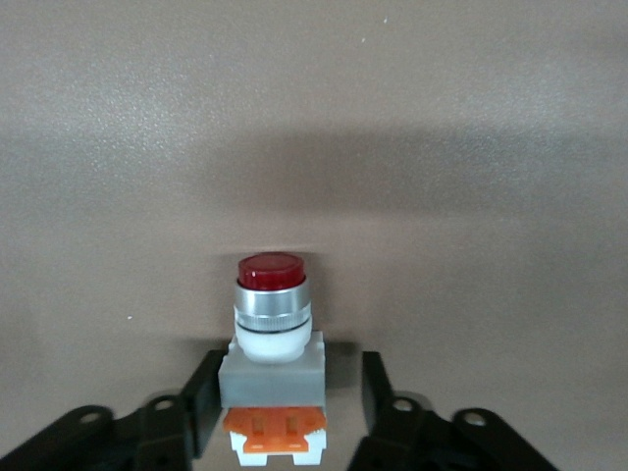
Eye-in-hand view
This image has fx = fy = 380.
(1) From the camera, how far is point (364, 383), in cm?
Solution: about 14.8 cm
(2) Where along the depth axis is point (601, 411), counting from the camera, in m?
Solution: about 0.175 m
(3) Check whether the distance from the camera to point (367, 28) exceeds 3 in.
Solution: yep
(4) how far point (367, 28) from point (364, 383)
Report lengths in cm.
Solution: about 13.1 cm
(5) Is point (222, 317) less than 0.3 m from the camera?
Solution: yep
